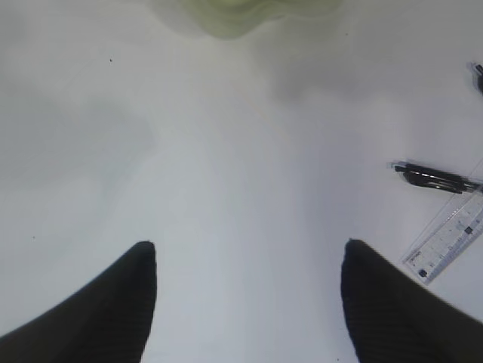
What depth does the camera see the pen at pixel (423, 177) at?
1. 30.1 cm
2. 17.8 cm
3. 51.0 cm
1
Is the ruler right of the gripper or left of it?
1. right
2. left
1
Determine if the pen at pixel (423, 177) is positioned left of the end effector.
1. No
2. Yes
1
Where along the depth axis is the ruler, counting from the camera?
1. 30.6 cm
2. 145.2 cm
3. 316.4 cm
4. 66.7 cm
1
